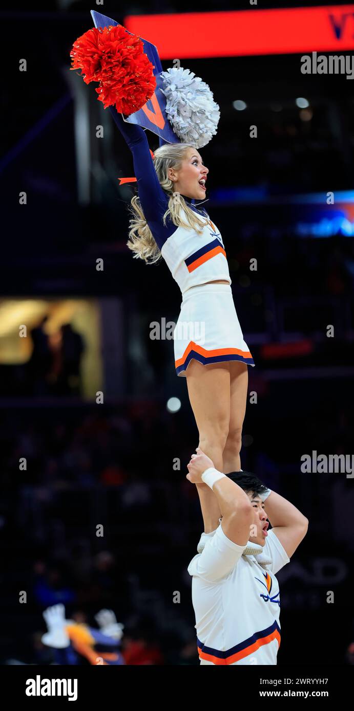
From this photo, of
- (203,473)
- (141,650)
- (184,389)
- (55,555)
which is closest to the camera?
(203,473)

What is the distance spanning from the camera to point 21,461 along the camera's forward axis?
8477 mm

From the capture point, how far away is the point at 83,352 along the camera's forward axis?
1105 centimetres

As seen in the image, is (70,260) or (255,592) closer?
(255,592)

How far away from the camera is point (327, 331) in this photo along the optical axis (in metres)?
9.44

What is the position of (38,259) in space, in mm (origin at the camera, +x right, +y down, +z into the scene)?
(-1665, -1158, 10930)

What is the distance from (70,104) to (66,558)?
6051 mm

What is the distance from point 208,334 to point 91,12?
1.54 metres

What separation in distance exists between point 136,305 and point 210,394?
801 centimetres

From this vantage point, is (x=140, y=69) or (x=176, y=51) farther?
(x=176, y=51)

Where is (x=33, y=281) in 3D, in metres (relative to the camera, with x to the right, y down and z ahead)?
(-1.75, -0.90, 11.14)

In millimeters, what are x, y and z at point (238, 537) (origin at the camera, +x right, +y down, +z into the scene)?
(236, 694, 3473)

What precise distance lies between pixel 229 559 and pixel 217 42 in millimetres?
5696

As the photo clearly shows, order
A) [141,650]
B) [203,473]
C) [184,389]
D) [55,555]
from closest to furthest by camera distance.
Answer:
[203,473] → [141,650] → [55,555] → [184,389]

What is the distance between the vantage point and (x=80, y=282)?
11.1 m

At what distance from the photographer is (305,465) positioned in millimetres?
7703

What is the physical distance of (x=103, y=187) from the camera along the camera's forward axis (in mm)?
11250

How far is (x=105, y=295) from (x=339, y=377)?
3168mm

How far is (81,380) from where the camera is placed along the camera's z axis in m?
11.0

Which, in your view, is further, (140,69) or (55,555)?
(55,555)

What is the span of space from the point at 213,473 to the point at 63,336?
7474 millimetres

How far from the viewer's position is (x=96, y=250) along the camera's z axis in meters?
10.7

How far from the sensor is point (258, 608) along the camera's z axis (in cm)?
366
